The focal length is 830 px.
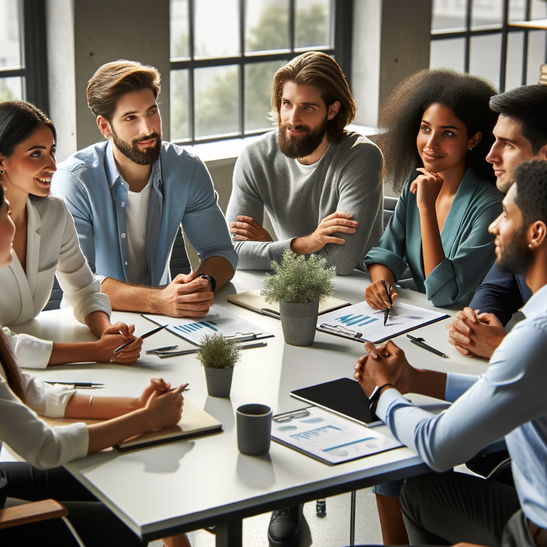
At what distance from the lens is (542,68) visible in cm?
549

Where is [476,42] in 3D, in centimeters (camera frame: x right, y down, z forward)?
(148, -168, 605)

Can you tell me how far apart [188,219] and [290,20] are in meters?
2.49

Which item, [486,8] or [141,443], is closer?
[141,443]

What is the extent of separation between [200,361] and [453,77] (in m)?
1.51

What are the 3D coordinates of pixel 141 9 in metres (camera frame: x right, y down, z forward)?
(-0.65, -1.31, 4.14)

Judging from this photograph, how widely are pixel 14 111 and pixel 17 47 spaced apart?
6.23 ft

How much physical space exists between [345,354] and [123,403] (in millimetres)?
641

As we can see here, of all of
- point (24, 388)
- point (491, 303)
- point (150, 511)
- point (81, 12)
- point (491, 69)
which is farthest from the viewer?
point (491, 69)

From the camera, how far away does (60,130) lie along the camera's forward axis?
4172 mm

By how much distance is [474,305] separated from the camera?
7.97 ft

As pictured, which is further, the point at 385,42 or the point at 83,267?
the point at 385,42

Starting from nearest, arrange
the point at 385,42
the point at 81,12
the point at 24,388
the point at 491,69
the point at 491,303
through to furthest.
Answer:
the point at 24,388 → the point at 491,303 → the point at 81,12 → the point at 385,42 → the point at 491,69

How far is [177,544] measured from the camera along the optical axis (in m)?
2.44

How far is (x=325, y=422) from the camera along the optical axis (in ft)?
5.89

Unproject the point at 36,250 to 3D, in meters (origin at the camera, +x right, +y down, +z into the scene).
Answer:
(-0.70, -0.07, 2.46)

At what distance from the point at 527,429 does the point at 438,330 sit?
32.8 inches

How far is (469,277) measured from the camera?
263 centimetres

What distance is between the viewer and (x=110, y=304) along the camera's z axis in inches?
101

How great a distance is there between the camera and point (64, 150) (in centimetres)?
416

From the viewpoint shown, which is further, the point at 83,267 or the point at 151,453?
the point at 83,267

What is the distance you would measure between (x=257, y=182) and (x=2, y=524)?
206 centimetres

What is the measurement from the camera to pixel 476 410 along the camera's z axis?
60.2 inches
